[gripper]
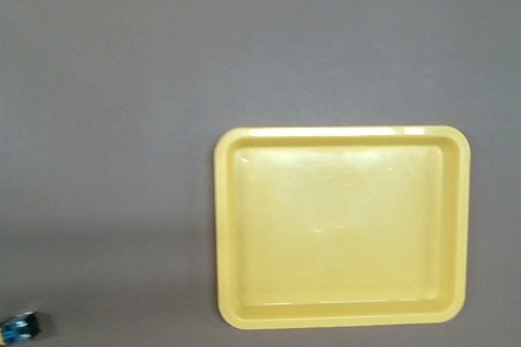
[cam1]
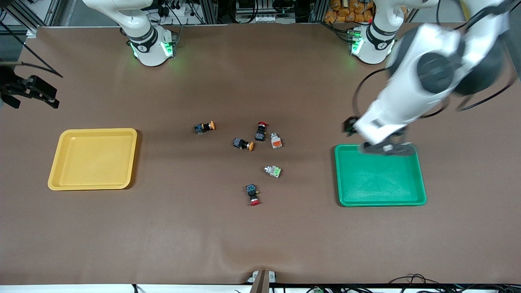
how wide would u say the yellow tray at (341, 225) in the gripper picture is roughly 13.2 inches
